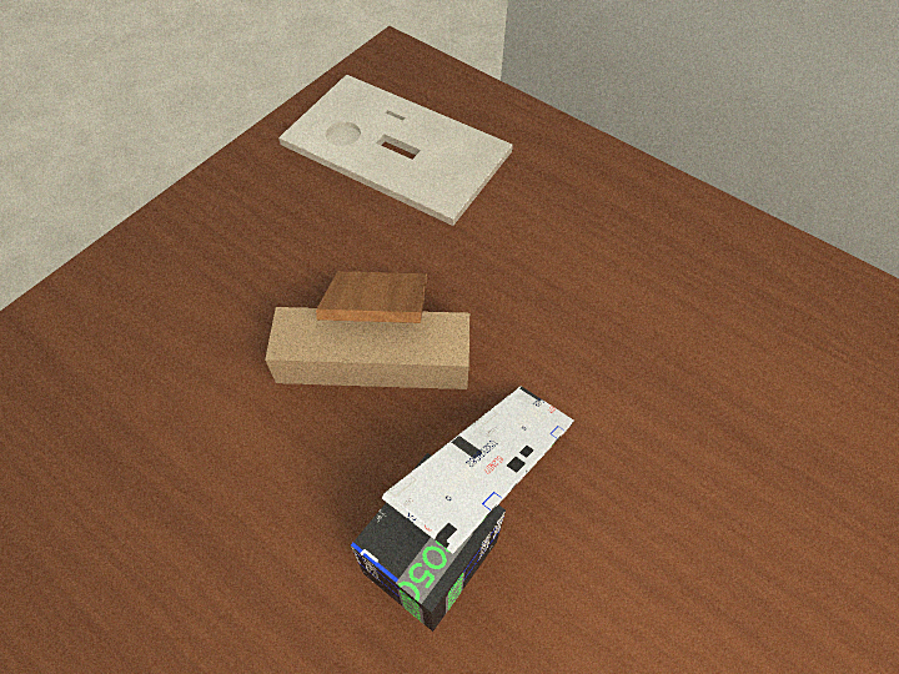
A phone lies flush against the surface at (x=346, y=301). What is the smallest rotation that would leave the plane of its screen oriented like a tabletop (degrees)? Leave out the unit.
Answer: 35
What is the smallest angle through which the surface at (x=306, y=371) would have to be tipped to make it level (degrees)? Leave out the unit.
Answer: 90
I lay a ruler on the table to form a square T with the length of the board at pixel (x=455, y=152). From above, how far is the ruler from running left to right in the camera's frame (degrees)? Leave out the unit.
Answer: 60
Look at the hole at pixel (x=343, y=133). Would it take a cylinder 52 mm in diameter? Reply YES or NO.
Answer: NO.
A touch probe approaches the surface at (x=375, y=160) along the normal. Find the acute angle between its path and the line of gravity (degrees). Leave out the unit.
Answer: 0
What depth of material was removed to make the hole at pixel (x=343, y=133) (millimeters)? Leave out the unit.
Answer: 5
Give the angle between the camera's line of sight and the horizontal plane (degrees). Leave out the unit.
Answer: 59
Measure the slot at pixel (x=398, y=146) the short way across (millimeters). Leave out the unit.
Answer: 13
